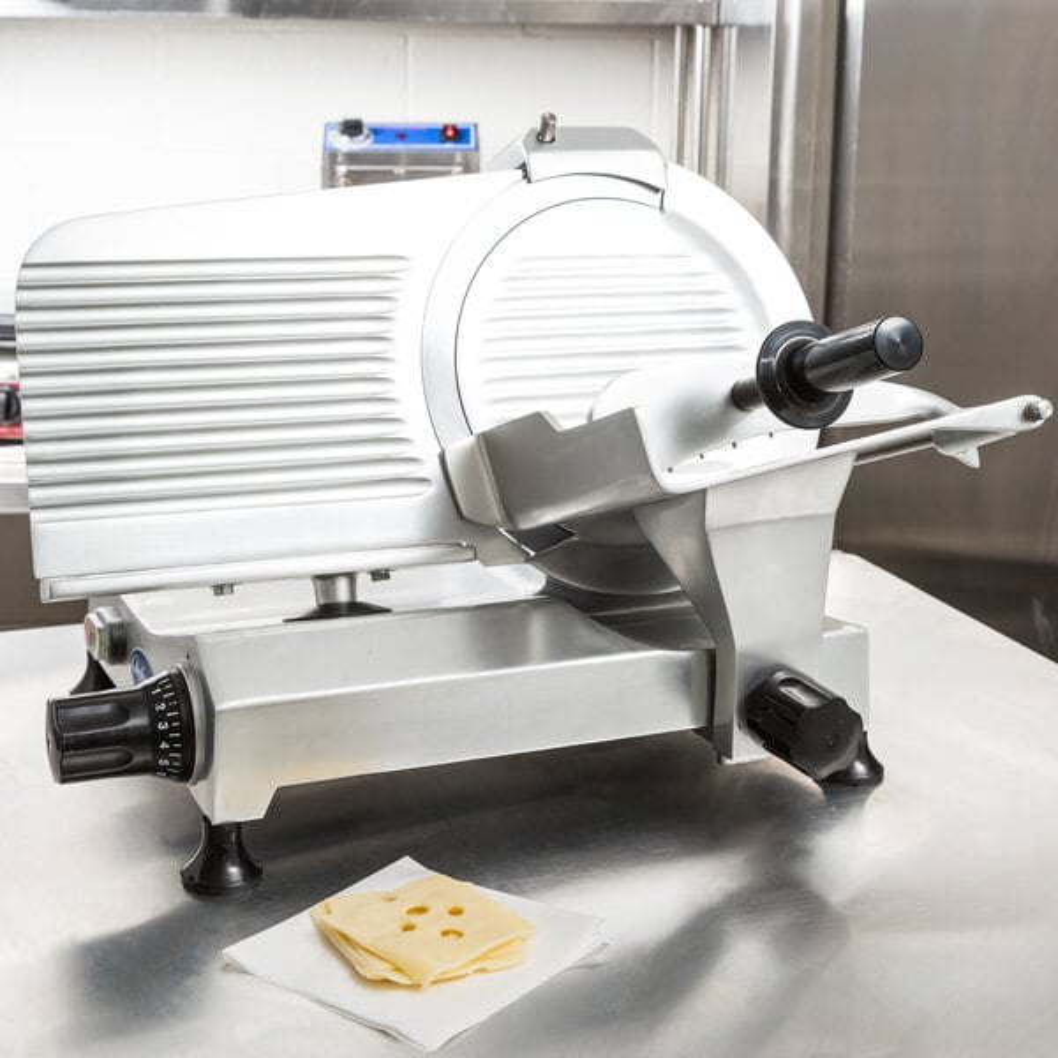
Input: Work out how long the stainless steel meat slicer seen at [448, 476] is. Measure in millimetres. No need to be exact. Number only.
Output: 485
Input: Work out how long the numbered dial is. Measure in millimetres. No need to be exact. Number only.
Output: 65
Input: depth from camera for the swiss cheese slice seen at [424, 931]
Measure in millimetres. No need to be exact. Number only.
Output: 901
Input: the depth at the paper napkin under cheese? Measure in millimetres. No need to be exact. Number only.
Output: 868
